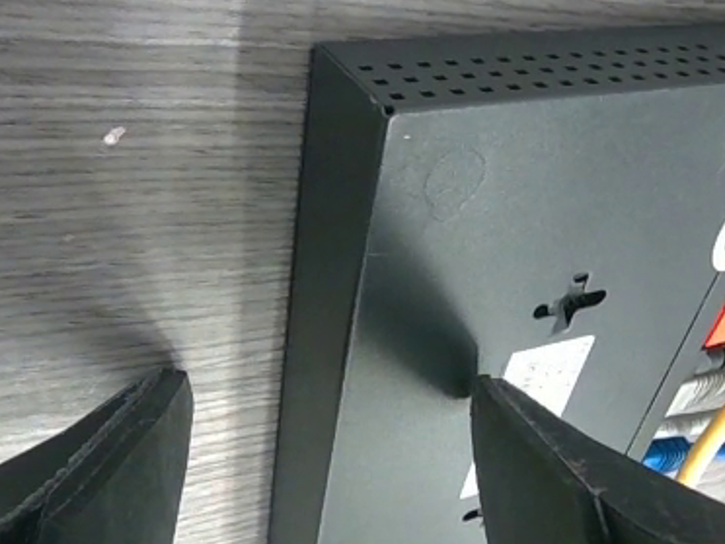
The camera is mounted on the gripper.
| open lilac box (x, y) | no open lilac box visible |
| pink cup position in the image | pink cup not visible |
